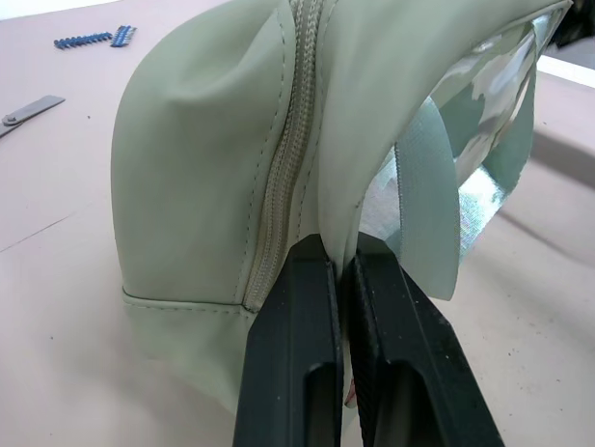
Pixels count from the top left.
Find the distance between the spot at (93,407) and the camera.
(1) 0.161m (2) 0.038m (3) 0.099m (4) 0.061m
1
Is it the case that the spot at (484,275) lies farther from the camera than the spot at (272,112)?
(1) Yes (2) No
1
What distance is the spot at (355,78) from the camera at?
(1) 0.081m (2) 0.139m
1
